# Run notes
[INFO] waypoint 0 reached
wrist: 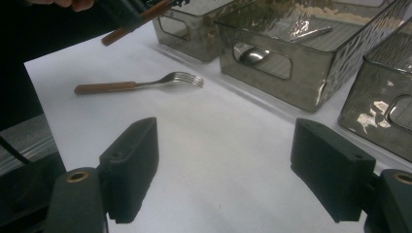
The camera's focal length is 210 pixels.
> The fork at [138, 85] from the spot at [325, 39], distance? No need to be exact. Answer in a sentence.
The estimated distance from the spot at [325, 39] to the fork at [138, 85] is 316 mm.
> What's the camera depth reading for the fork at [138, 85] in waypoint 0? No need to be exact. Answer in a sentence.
The fork at [138, 85] in waypoint 0 sits 317 mm from the camera.
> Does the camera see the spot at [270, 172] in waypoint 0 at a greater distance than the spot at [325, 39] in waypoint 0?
No.
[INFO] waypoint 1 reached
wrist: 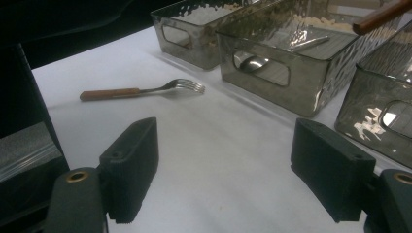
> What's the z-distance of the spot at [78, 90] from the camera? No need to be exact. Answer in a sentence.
The camera sees the spot at [78, 90] at a depth of 370 mm.
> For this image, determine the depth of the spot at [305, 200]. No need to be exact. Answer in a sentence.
Seen from the camera, the spot at [305, 200] lies at a depth of 179 mm.
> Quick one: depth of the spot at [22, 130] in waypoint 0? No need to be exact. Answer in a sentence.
Judging by eye, the spot at [22, 130] in waypoint 0 is 1237 mm from the camera.
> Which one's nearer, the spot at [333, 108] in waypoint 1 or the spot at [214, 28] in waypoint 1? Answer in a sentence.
When the spot at [333, 108] in waypoint 1 and the spot at [214, 28] in waypoint 1 are compared by distance to the camera, the closer is the spot at [333, 108] in waypoint 1.
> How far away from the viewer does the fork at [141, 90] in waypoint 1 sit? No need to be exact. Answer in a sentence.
The fork at [141, 90] in waypoint 1 is at a depth of 328 mm.
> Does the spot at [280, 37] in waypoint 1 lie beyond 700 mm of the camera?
No.
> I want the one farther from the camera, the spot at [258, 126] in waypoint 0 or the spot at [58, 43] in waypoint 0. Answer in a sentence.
Of the spot at [258, 126] in waypoint 0 and the spot at [58, 43] in waypoint 0, the one farther from the camera is the spot at [58, 43] in waypoint 0.
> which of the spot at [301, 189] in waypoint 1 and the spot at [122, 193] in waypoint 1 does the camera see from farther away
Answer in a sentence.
Out of the spot at [301, 189] in waypoint 1 and the spot at [122, 193] in waypoint 1, the one further from the camera is the spot at [301, 189] in waypoint 1.
